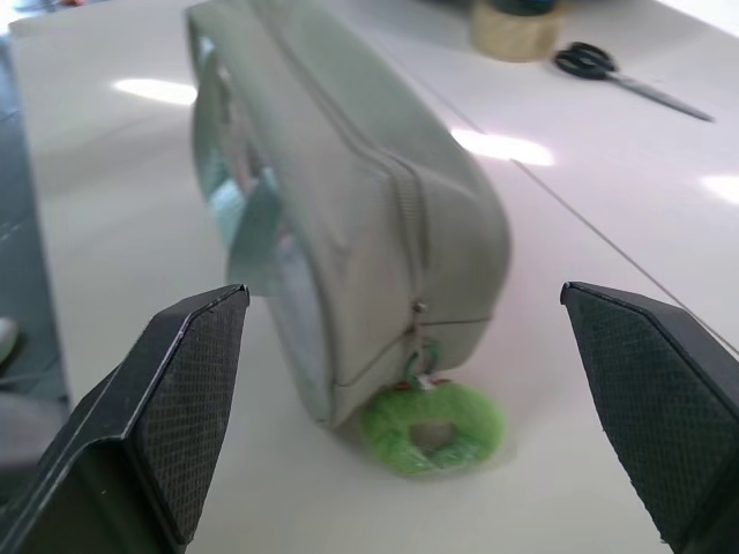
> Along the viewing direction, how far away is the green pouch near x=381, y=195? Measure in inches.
~6.3 in
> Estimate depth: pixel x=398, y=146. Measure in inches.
~7.2 in
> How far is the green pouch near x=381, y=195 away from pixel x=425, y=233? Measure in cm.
~2.2 cm
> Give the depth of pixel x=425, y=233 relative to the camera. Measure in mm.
~168 mm
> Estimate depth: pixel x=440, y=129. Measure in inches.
~7.7 in
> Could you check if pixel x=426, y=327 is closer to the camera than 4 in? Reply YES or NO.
NO
